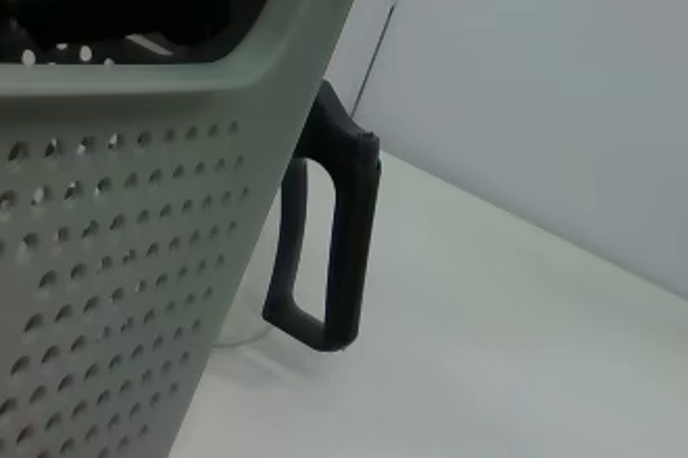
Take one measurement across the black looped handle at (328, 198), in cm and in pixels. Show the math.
Real size: about 10.0 cm
Edges: (307, 345), (342, 108)
Apparent size = sqrt((342 - 307)^2 + (345 - 108)^2) = 240 px
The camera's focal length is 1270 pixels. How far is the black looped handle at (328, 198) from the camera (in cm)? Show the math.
Distance = focal length * real size / apparent size = 1270 * 10.0 / 240 = 52.9 cm
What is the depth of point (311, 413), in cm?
51.5
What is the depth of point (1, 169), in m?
0.232
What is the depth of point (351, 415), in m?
0.527
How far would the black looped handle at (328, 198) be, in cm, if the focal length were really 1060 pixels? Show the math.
Distance = focal length * real size / apparent size = 1060 * 10.0 / 240 = 44.2 cm
